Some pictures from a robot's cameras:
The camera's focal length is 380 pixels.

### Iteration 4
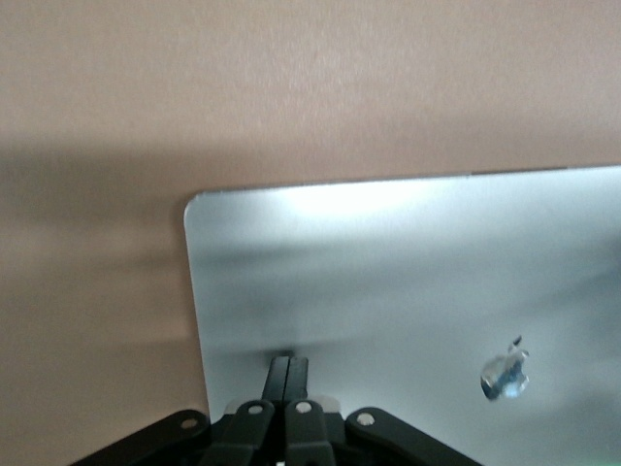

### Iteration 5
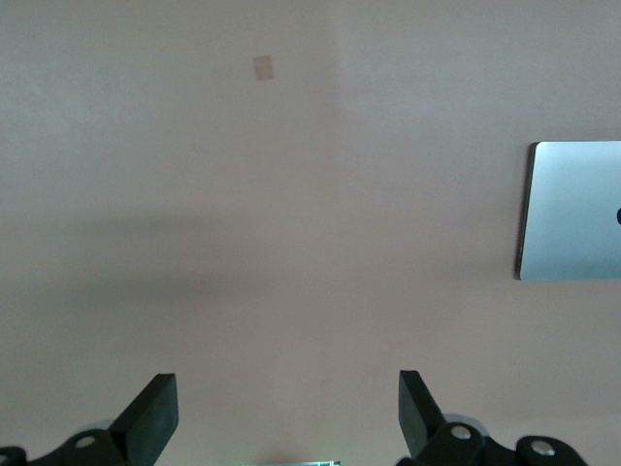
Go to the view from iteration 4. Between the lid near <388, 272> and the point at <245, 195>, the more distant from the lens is the lid near <388, 272>.
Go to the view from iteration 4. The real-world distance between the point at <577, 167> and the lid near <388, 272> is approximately 4.4 in.
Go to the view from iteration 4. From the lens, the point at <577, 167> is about 7.4 in away.
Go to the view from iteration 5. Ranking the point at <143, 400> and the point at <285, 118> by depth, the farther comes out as the point at <285, 118>.
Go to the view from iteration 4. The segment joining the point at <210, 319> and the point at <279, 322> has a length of 1.2 in.
